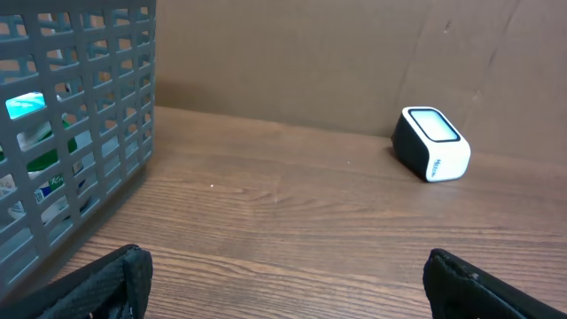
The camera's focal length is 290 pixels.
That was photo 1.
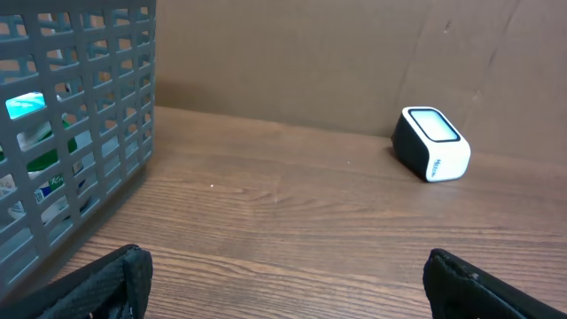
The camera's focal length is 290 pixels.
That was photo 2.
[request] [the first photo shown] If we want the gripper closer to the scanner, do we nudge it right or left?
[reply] Right
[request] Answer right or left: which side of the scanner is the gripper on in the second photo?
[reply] Left
